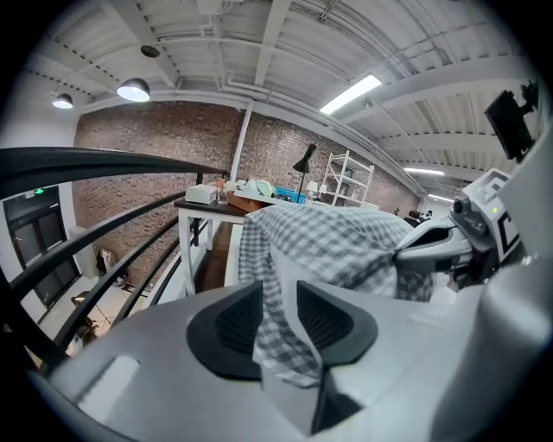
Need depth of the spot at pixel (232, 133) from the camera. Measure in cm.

Maybe 240.0 centimeters.

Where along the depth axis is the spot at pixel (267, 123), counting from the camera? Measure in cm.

It's about 250.2 centimeters away.

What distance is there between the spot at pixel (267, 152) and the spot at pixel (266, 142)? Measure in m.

Straight line: 0.232 meters.

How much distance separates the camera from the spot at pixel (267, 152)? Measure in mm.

2686 millimeters from the camera.

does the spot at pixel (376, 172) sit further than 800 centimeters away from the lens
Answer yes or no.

no

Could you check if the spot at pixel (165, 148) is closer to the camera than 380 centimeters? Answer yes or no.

yes

